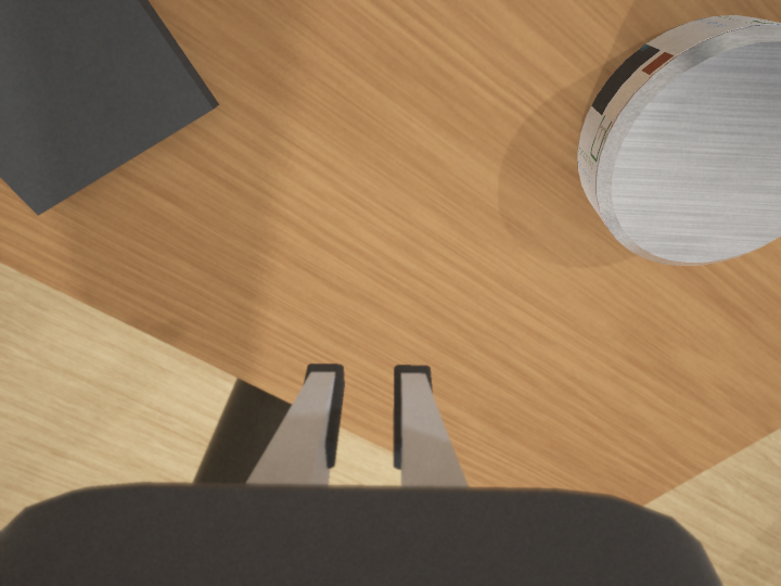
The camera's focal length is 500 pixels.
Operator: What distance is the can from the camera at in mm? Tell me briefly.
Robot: The camera is 168 millimetres from the can.
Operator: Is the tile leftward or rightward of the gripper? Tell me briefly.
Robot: left
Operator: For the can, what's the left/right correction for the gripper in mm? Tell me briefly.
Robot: Maybe 105 millimetres right.
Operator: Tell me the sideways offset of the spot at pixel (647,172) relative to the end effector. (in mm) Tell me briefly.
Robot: I'd say 93 millimetres right.
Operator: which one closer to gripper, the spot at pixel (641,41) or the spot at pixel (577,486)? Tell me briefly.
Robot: The closer one is the spot at pixel (641,41).
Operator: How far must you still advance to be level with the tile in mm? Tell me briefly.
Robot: I'd say 117 millimetres.
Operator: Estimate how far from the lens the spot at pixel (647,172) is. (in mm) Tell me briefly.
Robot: Maybe 174 millimetres.
